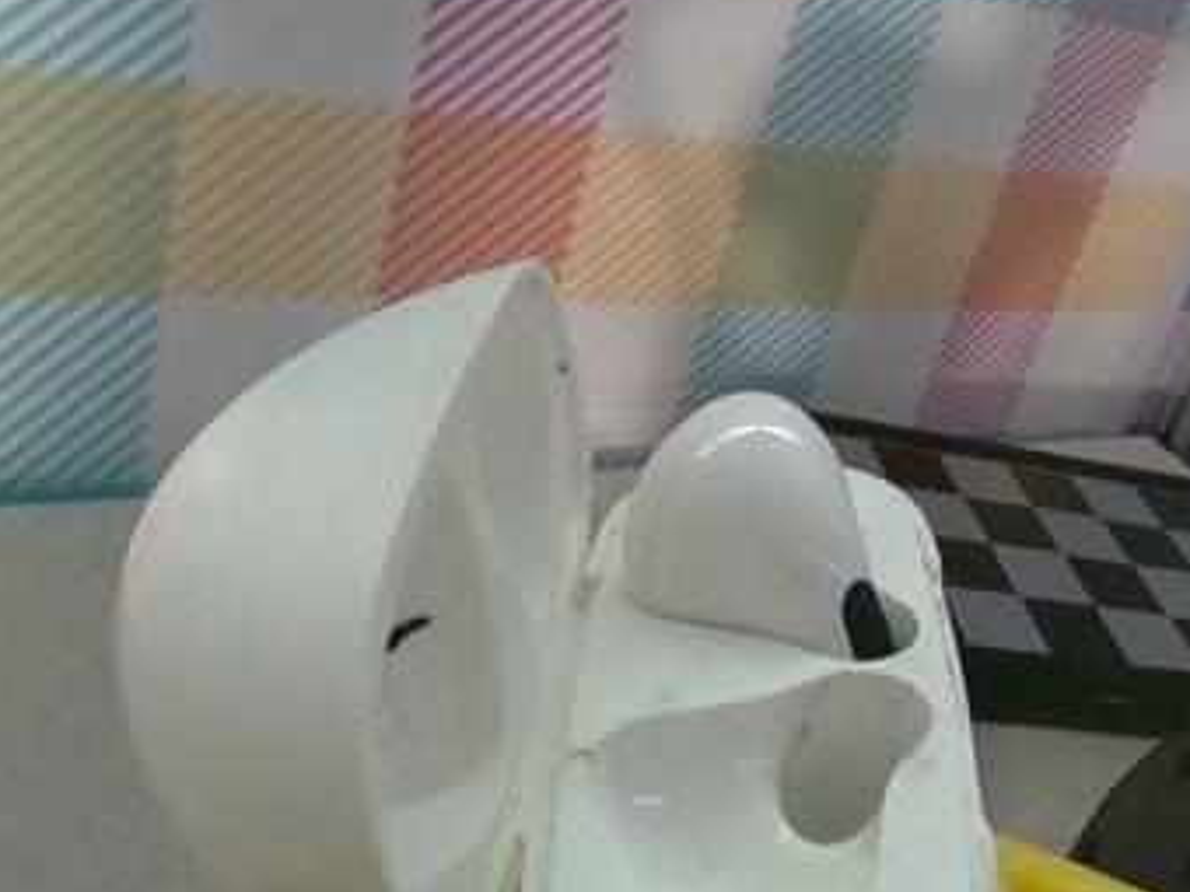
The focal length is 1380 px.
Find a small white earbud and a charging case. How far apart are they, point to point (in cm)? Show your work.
Small white earbud: pixel (747, 536), depth ~ 7.4 cm
Charging case: pixel (411, 718), depth ~ 6.1 cm
Offset across the image ~ 1.6 cm
Depth offset = 7.4 - 6.1 = 1.3 cm
Straight-line distance = sqrt(offset across the image**2 + depth offset**2) = sqrt(1.6**2 + 1.3**2) = 2.1 cm
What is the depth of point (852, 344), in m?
0.774
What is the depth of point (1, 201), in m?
0.493
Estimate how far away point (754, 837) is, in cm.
6.2
